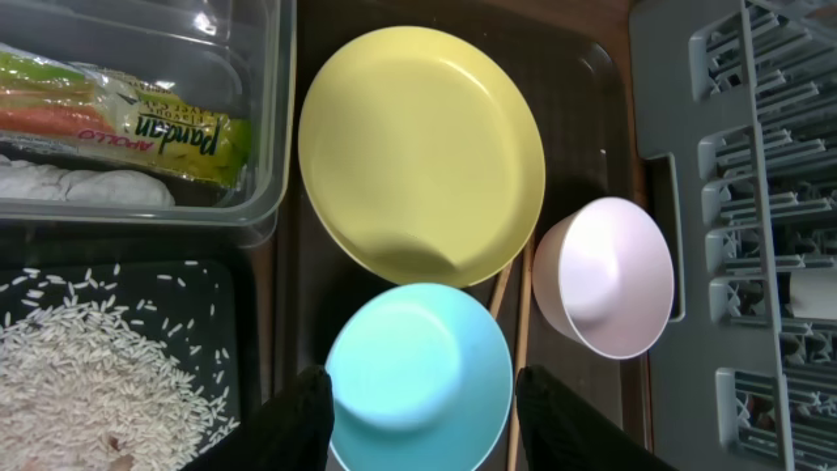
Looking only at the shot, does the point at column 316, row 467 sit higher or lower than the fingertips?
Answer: lower
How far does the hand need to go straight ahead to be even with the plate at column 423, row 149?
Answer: 0.235 metres
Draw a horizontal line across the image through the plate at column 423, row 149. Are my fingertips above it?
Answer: no
